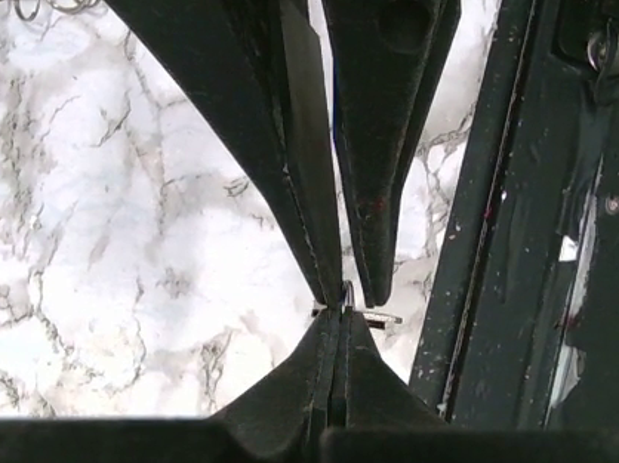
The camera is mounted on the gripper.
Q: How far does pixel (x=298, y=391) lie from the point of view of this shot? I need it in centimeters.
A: 9.2
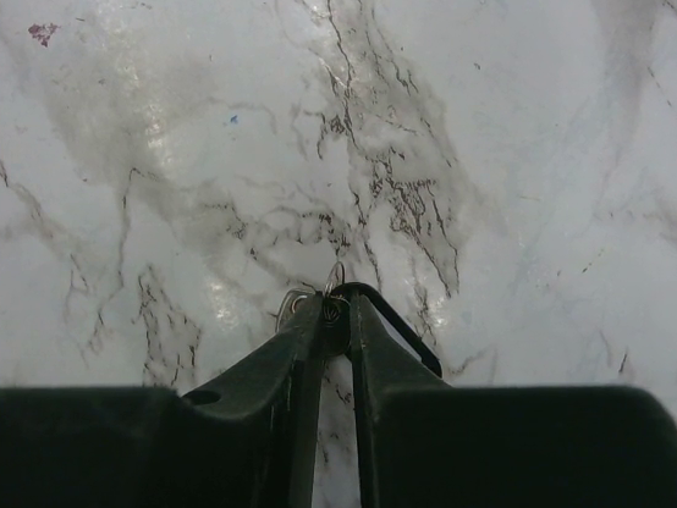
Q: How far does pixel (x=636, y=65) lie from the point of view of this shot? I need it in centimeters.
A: 15.2
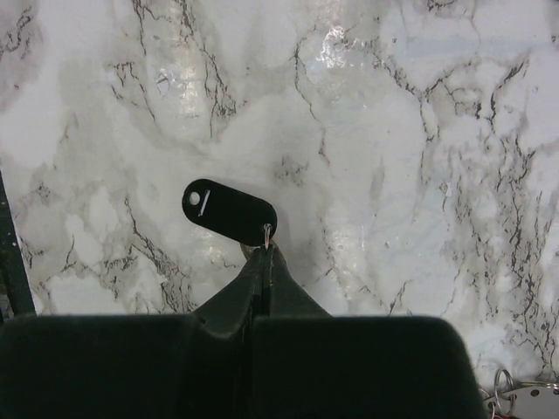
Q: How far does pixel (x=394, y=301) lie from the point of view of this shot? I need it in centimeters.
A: 17.6
